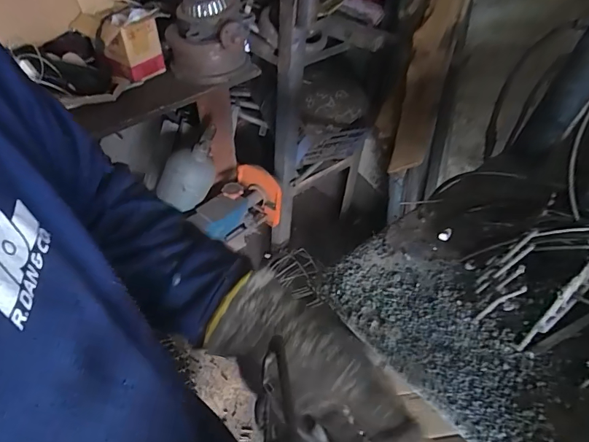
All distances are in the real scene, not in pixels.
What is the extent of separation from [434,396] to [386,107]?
99.2 cm

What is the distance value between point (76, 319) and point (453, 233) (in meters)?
0.503

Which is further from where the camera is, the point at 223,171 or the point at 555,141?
the point at 223,171

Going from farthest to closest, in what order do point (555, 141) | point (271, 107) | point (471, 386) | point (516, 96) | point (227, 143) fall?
point (271, 107)
point (227, 143)
point (516, 96)
point (555, 141)
point (471, 386)

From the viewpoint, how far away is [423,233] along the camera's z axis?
0.576m

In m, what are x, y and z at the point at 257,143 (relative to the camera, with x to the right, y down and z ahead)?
(-0.160, -0.304, 1.673)

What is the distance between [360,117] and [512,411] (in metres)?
1.119

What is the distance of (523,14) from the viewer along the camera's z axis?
1.160 meters

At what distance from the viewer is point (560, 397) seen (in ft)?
1.429

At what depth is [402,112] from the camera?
1.225 m

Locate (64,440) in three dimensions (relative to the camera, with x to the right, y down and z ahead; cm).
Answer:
(-10.7, 10.2, 16.9)

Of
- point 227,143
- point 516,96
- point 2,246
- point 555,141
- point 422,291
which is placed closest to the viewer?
point 2,246

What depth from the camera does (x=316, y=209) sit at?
5.806ft

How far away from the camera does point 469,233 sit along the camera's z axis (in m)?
0.579

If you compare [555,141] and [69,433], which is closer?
[69,433]

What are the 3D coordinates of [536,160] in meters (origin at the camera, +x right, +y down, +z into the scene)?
(0.337, -0.081, 0.662)

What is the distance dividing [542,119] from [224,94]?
795mm

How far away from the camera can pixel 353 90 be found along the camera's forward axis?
1.442m

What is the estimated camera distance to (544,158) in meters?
0.658

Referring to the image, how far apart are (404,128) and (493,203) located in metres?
0.666

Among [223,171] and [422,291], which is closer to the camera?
[422,291]

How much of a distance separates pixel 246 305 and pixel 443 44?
3.480 feet

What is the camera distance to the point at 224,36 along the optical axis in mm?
1012
